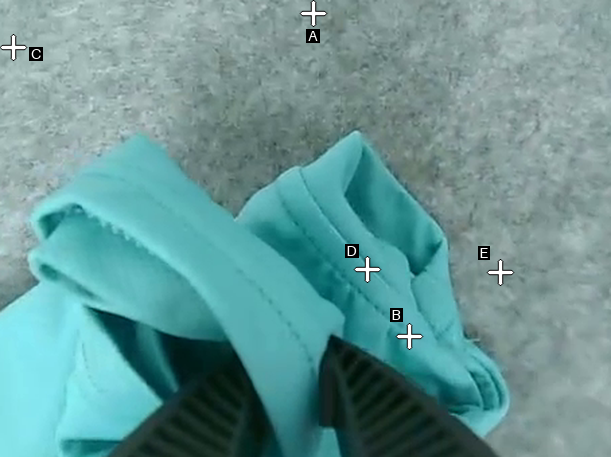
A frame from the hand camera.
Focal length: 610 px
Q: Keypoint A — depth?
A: 0.208m
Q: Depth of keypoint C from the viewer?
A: 0.213m
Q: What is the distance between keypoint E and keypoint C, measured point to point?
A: 0.179m
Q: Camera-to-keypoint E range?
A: 0.192m
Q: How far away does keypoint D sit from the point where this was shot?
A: 0.161m
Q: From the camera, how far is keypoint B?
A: 0.160m
